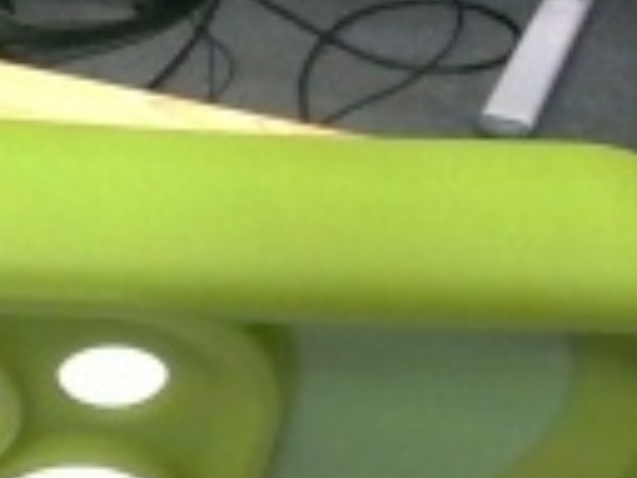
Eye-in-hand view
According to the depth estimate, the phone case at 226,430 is 8 centimeters from the camera.
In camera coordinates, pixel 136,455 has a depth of 8 centimeters.
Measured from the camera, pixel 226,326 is 7 centimeters away.
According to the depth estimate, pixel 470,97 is 163 centimeters from the camera.
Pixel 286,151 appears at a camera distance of 7 centimeters.
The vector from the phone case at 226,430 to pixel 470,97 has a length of 158 centimeters.
